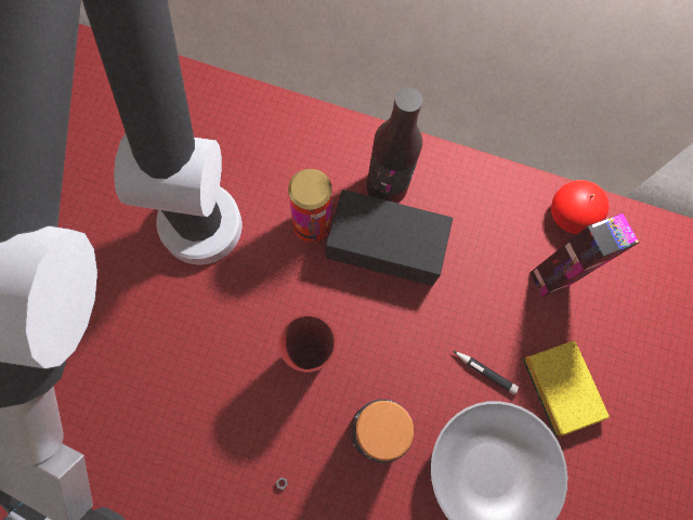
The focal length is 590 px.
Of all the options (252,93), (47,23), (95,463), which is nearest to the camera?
(47,23)

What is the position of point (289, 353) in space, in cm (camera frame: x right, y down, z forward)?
(-7.1, 11.7, 73.8)

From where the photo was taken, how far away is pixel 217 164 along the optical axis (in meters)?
0.67

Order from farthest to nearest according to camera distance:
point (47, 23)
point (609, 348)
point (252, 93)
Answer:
point (252, 93), point (609, 348), point (47, 23)

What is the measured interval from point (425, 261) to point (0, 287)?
0.53 meters

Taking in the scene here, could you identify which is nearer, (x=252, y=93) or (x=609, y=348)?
(x=609, y=348)

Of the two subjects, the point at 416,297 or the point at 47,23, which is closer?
the point at 47,23

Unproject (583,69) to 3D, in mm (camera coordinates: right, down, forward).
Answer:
(419, -336, 1047)

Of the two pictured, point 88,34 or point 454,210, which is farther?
point 88,34

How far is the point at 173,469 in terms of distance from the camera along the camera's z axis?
2.418 ft

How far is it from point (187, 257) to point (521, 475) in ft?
1.68

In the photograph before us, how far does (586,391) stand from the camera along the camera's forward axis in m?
0.76

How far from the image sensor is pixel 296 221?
76.7 cm

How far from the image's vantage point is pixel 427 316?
80.4cm

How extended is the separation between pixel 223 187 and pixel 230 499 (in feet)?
1.37

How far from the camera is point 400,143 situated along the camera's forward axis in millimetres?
691

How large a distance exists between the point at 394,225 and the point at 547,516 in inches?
15.67

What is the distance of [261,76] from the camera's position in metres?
1.42

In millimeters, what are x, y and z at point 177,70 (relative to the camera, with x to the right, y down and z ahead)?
(-153, -171, 534)

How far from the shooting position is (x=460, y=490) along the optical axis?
737mm

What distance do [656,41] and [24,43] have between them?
3.067ft

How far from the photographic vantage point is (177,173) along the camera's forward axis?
617 millimetres

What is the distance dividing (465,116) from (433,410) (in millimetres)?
748
